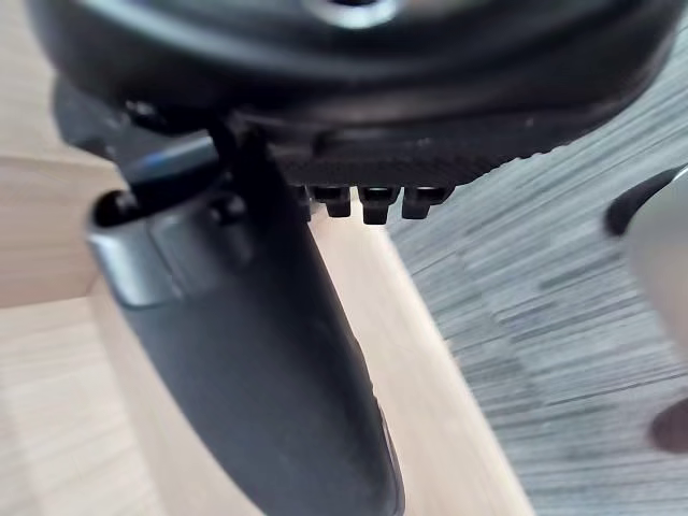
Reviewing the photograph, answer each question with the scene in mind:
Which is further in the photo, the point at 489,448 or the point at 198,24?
the point at 489,448

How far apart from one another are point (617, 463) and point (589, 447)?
0.141ft

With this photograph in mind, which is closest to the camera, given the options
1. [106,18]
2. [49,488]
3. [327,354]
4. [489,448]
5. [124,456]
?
[106,18]

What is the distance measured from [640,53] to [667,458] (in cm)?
71.1

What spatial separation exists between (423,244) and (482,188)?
157 mm

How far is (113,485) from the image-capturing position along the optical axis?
1.578 feet

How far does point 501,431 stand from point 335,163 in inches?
28.78

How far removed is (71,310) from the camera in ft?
1.79

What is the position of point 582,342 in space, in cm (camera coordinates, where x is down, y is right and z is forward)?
(13.7, 38.3, 53.4)

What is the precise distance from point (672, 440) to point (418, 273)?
0.47 meters

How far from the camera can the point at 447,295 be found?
0.66 meters

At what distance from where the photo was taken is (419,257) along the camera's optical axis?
686 millimetres

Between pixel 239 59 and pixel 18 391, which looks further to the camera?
pixel 18 391

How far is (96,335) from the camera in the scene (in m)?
0.55

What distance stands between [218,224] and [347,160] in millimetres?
30

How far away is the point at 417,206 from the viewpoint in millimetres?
130

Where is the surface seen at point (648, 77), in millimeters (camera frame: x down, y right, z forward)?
(-29, 48, 51)

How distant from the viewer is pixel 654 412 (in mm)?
487

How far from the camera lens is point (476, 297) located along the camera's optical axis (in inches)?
24.66

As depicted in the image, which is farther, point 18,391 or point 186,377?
point 18,391

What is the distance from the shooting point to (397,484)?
8.9cm

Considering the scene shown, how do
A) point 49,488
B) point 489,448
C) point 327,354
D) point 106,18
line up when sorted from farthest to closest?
point 489,448 > point 49,488 > point 327,354 > point 106,18

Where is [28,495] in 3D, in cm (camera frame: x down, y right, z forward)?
(31.7, -43.5, 41.3)
